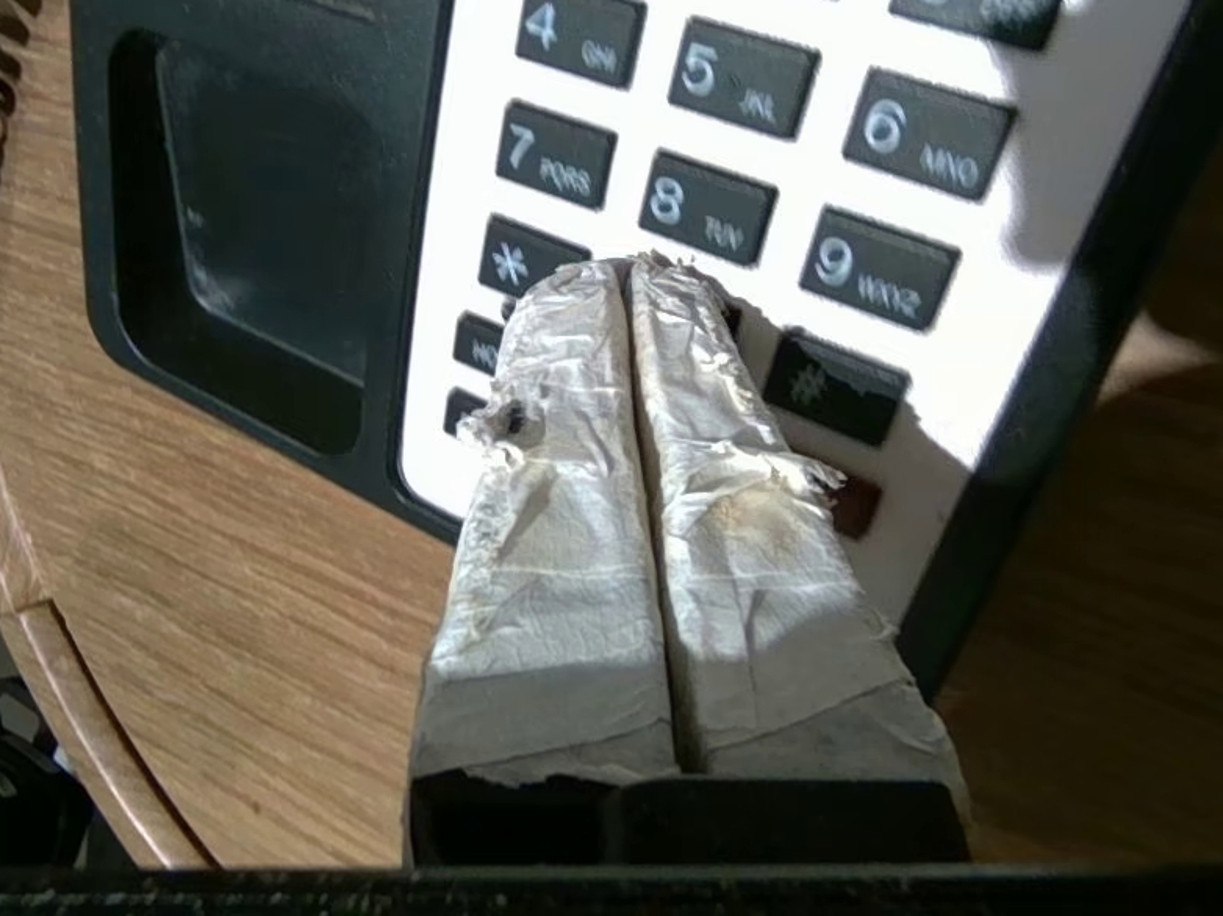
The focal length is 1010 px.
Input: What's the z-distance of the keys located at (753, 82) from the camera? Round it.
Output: I'd say 10 cm.
